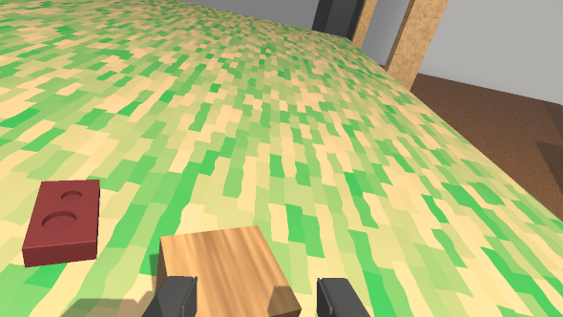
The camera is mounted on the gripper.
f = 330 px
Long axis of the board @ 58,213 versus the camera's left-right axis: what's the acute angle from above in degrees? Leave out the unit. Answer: 66
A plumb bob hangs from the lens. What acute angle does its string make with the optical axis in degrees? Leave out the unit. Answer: 62
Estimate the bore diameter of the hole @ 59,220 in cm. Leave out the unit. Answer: 2
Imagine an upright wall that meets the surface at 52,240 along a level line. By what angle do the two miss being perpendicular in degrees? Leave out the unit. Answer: 1
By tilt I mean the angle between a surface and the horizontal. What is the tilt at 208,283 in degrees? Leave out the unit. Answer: 0
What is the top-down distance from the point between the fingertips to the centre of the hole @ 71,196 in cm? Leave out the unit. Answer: 17
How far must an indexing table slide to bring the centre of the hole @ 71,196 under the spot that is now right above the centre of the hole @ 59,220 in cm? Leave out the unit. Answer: 3
